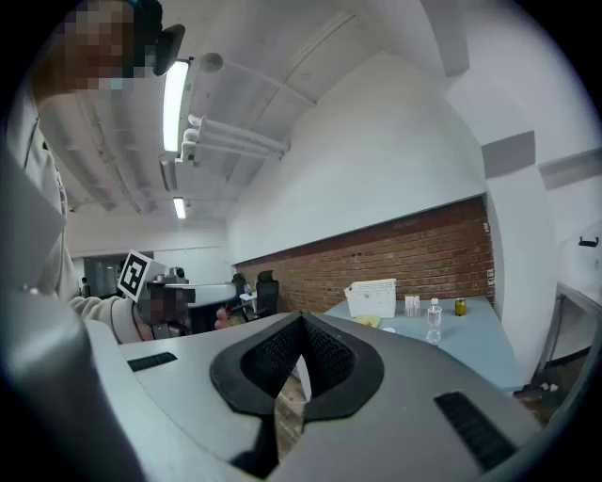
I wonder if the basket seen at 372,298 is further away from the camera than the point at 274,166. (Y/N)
N

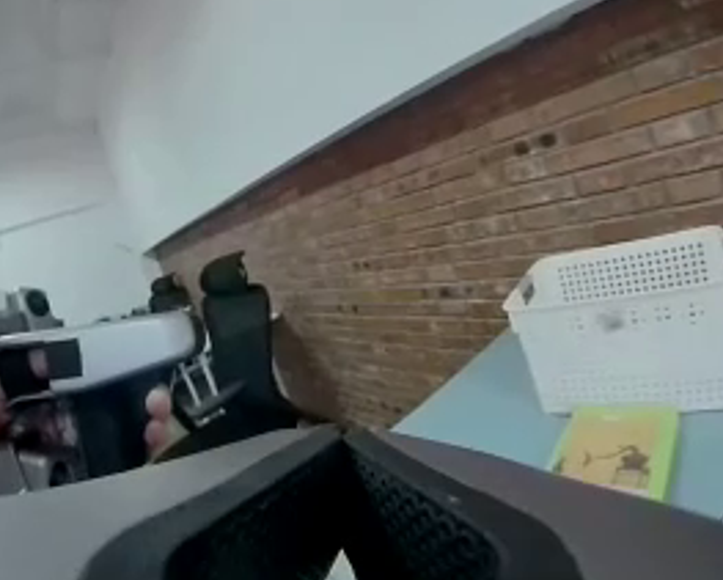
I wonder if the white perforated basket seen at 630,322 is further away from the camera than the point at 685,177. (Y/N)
N

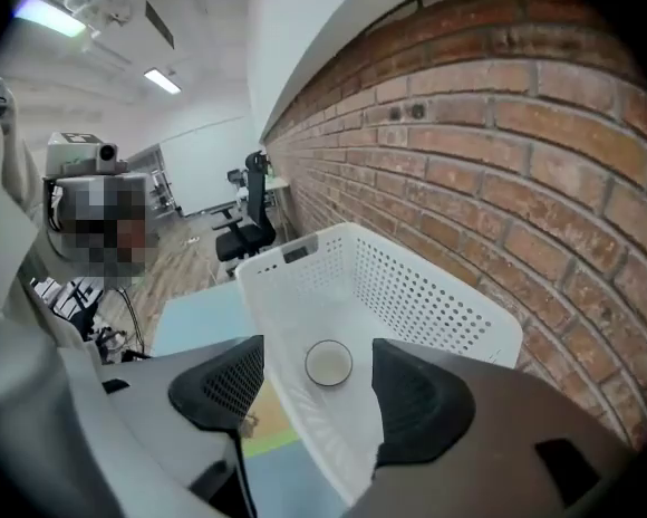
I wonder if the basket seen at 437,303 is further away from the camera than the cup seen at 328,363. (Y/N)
N

